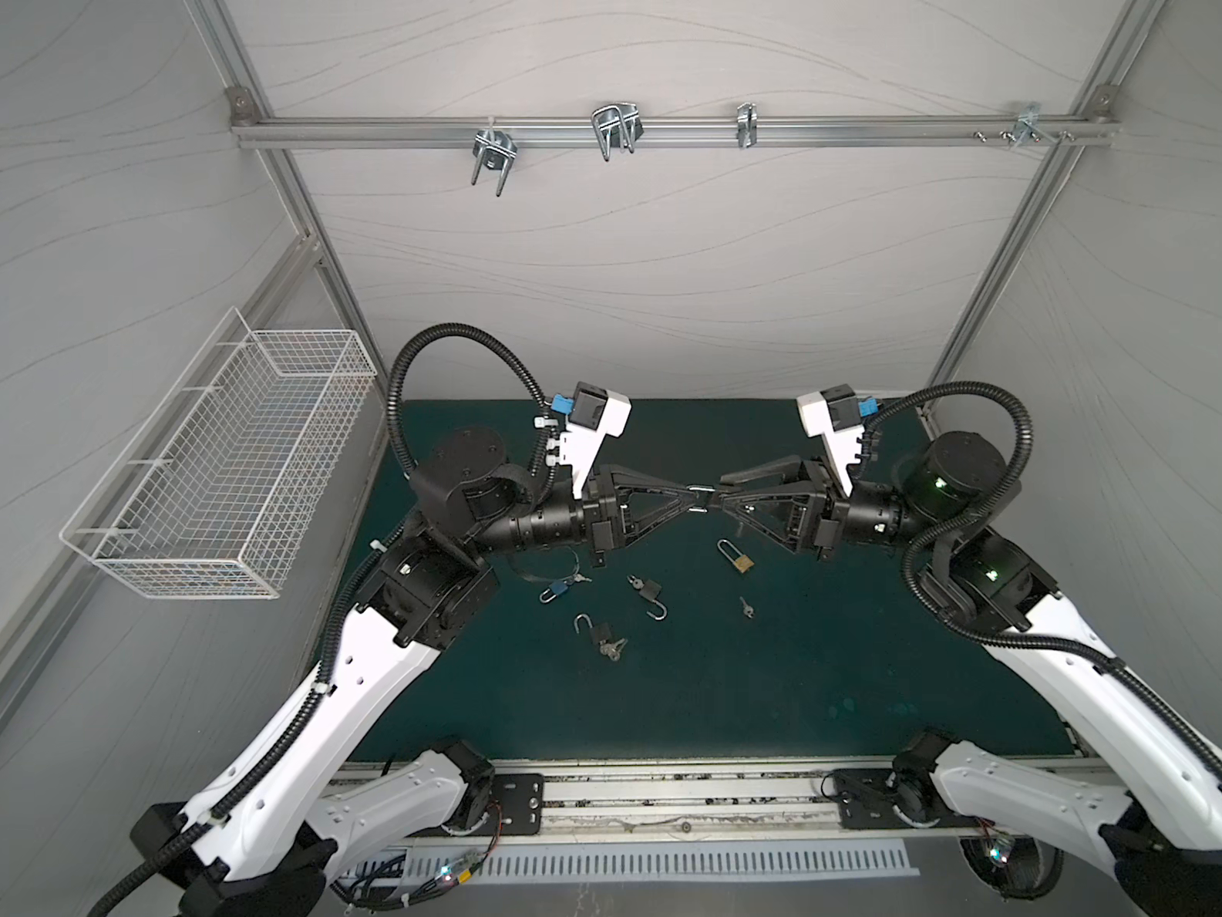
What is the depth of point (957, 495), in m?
0.43
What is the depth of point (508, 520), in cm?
45.6
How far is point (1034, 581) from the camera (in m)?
0.47
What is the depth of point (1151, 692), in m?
0.43
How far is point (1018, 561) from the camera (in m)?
0.48
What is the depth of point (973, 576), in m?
0.47
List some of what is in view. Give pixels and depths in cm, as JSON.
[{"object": "brass padlock", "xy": [740, 560], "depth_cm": 98.0}, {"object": "black padlock open shackle", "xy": [651, 589], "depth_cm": 94.8}, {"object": "aluminium base rail", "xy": [501, 789], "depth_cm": 76.1}, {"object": "black padlock with keys", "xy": [602, 633], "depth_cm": 89.8}]
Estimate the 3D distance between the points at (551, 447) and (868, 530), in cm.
29.0
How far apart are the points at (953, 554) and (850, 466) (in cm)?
11.5
